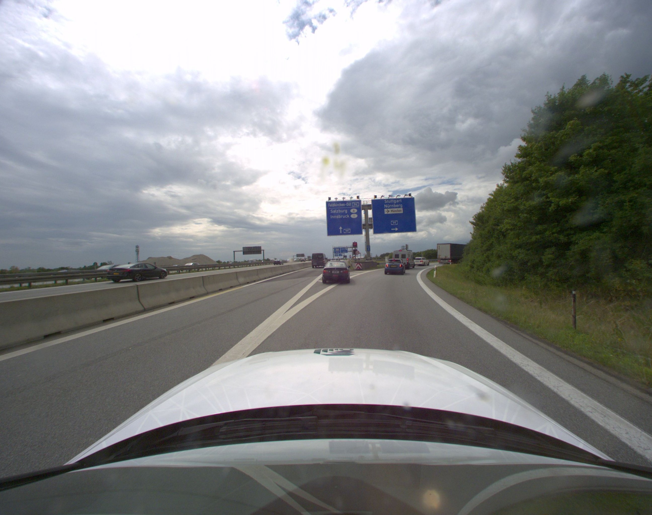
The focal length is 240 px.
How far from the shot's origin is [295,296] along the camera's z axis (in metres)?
9.90

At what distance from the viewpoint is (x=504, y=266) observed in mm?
13306

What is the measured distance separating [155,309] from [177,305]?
2.64 feet

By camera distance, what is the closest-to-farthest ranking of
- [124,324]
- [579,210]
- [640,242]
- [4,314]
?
[4,314]
[124,324]
[640,242]
[579,210]

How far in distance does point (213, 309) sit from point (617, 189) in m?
13.9

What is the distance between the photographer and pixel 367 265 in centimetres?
3176

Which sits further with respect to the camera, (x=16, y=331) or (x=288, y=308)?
(x=288, y=308)

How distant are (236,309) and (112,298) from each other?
3192mm

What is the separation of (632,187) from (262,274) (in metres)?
19.1

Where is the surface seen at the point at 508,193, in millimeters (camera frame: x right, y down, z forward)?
(9052, -3134, 12403)

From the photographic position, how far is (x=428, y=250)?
2743 inches

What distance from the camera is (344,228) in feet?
130

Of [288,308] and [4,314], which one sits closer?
[4,314]

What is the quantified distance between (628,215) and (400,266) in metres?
14.6

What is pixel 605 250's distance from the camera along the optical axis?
312 inches

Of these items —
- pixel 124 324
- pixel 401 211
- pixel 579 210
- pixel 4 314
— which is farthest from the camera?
pixel 401 211

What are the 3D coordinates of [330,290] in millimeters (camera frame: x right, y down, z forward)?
(4, 1597, 11603)

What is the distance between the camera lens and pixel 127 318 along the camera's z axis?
657 centimetres

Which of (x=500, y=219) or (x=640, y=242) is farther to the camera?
(x=500, y=219)

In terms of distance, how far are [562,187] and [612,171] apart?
4.42 feet

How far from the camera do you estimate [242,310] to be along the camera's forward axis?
7359 millimetres

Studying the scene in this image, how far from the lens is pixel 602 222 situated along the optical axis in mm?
9768

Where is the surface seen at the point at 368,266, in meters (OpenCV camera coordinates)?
(4.93, 1.32, 31.92)
